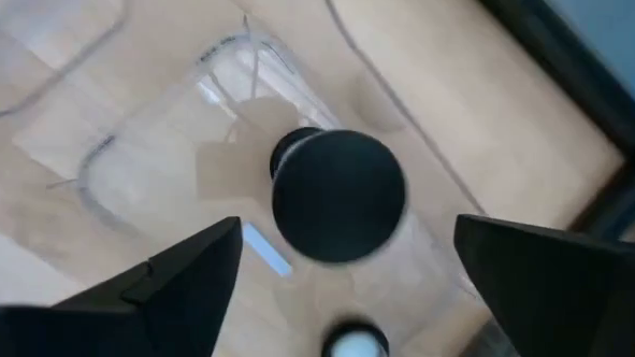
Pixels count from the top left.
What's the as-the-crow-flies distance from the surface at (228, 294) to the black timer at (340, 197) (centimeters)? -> ~4.6cm
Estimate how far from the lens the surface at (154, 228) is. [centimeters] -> ~21.0cm
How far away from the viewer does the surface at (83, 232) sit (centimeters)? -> ~20.6cm
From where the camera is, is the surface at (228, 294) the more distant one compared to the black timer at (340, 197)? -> Nope
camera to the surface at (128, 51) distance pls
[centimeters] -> ~19.4cm
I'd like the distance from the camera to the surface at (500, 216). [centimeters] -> ~24.0cm
